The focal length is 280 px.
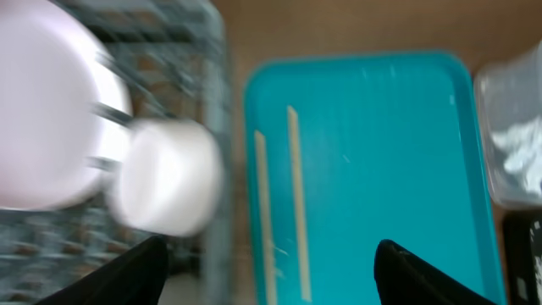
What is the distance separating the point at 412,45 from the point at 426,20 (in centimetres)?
4.5

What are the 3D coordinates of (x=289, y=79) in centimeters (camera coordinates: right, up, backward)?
(2.3, 10.0, -37.0)

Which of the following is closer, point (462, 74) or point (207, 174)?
point (207, 174)

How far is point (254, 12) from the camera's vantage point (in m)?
0.382

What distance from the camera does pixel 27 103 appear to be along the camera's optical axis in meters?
0.245

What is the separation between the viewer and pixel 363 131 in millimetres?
366

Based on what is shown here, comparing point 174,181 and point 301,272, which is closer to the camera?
point 174,181

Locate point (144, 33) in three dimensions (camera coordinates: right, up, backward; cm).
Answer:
(-14.9, 14.0, -31.8)

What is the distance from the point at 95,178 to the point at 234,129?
0.161m

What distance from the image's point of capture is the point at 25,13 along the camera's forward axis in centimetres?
23.7

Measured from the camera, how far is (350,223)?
352mm

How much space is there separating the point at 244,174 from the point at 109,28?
0.223m

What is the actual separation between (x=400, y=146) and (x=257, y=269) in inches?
9.57

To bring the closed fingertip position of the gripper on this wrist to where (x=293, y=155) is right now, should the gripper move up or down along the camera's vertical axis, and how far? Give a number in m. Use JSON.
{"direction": "up", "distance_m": 0.031}

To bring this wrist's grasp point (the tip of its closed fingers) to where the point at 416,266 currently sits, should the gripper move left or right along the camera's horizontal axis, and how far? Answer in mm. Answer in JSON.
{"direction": "right", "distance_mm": 39}

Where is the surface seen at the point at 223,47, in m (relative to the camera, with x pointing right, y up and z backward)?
(-0.049, 0.107, -0.275)

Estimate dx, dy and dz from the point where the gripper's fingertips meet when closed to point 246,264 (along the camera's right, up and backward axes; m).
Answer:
(-0.032, -0.104, -0.245)

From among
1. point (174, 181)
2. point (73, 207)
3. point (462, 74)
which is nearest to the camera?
point (174, 181)

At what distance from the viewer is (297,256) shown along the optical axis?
0.345m

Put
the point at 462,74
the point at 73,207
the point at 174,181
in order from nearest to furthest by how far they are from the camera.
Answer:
the point at 174,181
the point at 73,207
the point at 462,74

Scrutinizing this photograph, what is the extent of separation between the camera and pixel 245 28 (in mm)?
379

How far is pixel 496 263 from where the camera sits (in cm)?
34.3

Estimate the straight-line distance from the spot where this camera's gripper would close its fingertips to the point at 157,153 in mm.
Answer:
168

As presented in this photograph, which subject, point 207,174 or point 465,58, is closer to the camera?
point 207,174

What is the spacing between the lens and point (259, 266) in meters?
0.338

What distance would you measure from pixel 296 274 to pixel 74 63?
34.2 centimetres

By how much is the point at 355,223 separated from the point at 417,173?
10.7 centimetres
